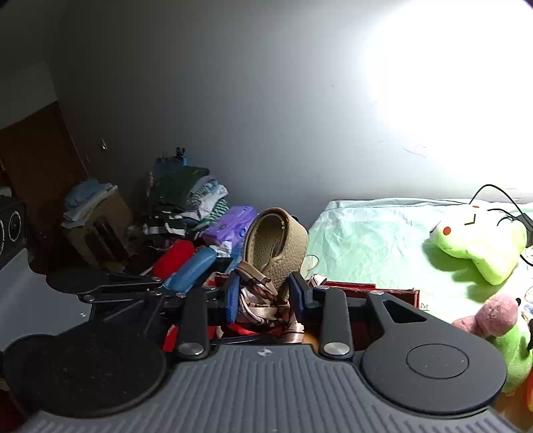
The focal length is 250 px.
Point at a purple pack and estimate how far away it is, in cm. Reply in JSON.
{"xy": [230, 223], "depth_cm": 72.0}
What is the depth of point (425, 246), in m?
0.44
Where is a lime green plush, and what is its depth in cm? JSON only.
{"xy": [476, 246], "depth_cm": 30.4}
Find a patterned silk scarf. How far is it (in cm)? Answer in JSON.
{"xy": [257, 300], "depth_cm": 14.0}
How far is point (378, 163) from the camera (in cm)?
61.1
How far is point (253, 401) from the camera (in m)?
0.04
